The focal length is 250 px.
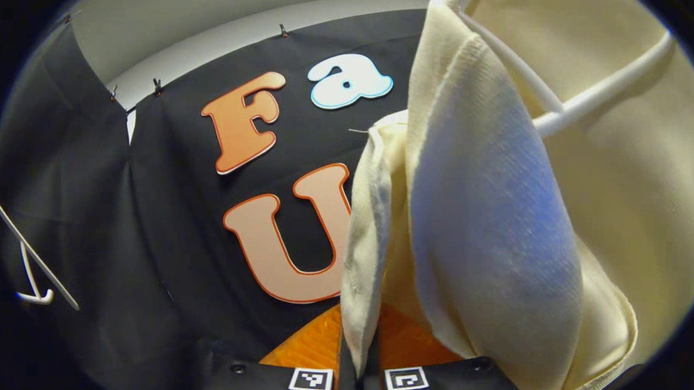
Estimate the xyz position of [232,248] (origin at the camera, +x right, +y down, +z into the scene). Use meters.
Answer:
(-0.273, 0.145, 0.527)

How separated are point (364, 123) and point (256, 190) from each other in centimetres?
30.8

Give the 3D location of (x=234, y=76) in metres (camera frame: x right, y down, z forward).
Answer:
(-0.387, -0.449, 0.675)

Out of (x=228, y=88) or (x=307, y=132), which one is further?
(x=228, y=88)

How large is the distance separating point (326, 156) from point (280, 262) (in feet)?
0.922

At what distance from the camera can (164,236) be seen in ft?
1.747

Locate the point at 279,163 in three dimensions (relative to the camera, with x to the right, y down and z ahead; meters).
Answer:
(-0.157, -0.083, 0.548)

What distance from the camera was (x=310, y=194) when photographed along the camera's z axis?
0.515 metres

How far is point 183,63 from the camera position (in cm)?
106.7

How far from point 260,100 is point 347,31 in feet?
1.446

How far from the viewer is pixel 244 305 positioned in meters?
0.512

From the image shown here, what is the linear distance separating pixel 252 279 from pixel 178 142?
50.7 cm

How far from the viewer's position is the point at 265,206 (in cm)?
52.5

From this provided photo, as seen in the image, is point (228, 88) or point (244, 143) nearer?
point (244, 143)

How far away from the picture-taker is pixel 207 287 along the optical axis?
52.2 cm

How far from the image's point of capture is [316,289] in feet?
1.582

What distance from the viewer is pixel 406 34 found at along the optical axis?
0.653m

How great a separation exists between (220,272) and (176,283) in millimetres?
157

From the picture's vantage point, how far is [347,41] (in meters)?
0.672

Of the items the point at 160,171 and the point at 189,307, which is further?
the point at 160,171

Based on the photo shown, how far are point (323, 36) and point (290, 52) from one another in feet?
0.468
